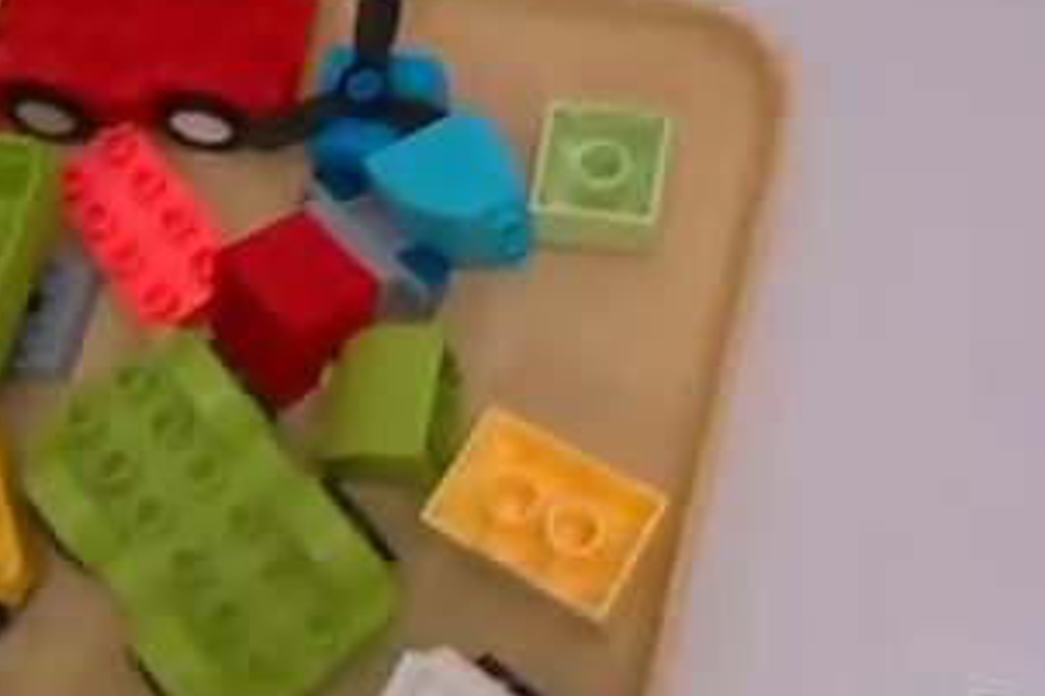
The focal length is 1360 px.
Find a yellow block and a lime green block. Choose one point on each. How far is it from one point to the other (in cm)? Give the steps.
Yellow block: pixel (520, 500), depth: about 31.4 cm
Lime green block: pixel (603, 154), depth: about 35.0 cm
Offset across the image: about 8.7 cm
Depth offset = 35.0 - 31.4 = 3.6 cm
Total distance = sqrt(offset across the image^2 + depth offset^2) = sqrt(8.7^2 + 3.6^2) = 9.4 cm
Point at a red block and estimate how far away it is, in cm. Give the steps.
Location: (295, 292)
Opposite edges: (225, 248), (336, 353)
Apparent size = sqrt((336 - 225)^2 + (353 - 248)^2) = 153 px
Real size: about 3.9 cm
Distance from the camera = focal length * real size / apparent size = 1360 * 3.9 / 153 = 34.7 cm
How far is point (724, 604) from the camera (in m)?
0.320
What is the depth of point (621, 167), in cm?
35.0
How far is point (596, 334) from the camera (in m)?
0.348
